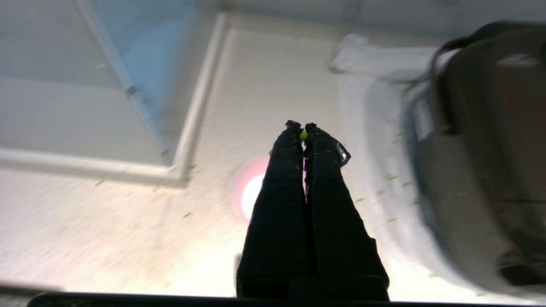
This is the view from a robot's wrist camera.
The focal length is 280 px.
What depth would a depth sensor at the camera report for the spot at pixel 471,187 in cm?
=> Roughly 34.3 centimetres.
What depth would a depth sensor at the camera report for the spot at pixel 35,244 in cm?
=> Roughly 40.3 centimetres.
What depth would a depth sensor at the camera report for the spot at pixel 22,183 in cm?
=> Roughly 44.4 centimetres.
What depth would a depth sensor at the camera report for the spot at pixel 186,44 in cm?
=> Roughly 42.6 centimetres.
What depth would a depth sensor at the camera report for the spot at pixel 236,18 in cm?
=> Roughly 65.0 centimetres.
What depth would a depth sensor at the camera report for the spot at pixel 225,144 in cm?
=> Roughly 50.6 centimetres.
